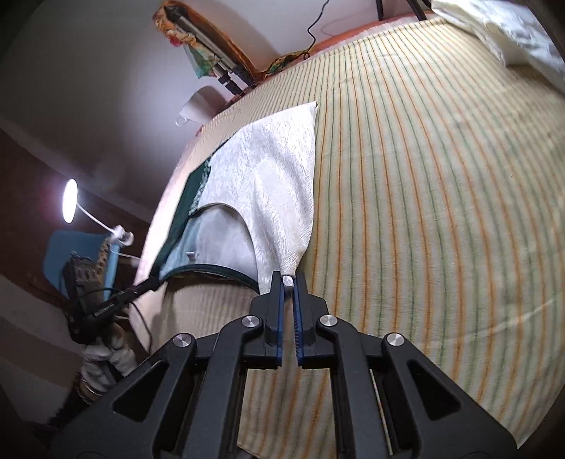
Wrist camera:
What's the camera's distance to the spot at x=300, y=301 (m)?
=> around 0.091 m
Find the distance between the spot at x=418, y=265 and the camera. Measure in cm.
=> around 10.1 cm
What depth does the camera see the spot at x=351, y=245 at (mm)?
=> around 134 mm
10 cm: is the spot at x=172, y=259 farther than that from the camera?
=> yes
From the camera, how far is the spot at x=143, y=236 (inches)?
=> around 58.9 in
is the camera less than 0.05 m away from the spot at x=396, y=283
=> no
